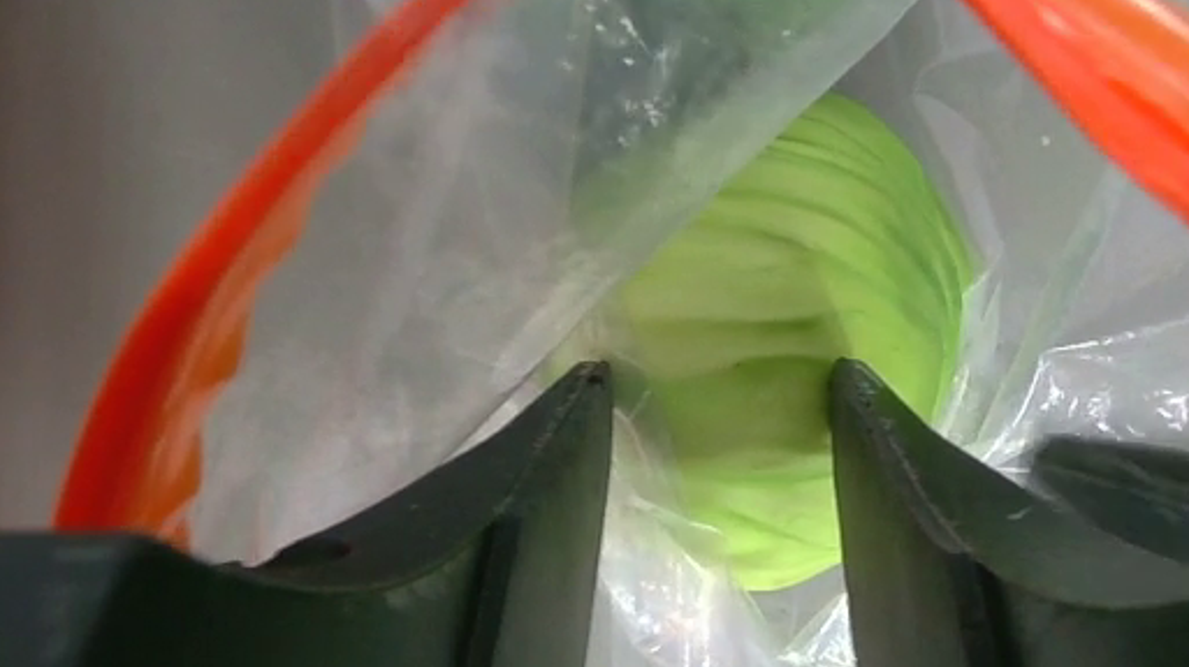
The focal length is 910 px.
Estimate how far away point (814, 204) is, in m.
0.15
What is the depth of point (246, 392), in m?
0.21
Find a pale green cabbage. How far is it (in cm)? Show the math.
Location: (828, 288)
Opposite edges: (677, 478), (946, 209)
Size in the image = sqrt((946 - 677)^2 + (478 - 209)^2) = 380 px
Actual size ≈ 6.7 cm
Depth = focal length * actual size / size in the image = 910 * 6.7 / 380 = 16.0 cm
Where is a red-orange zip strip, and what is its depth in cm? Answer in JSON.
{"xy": [309, 151], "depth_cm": 19.7}
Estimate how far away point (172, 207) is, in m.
0.20
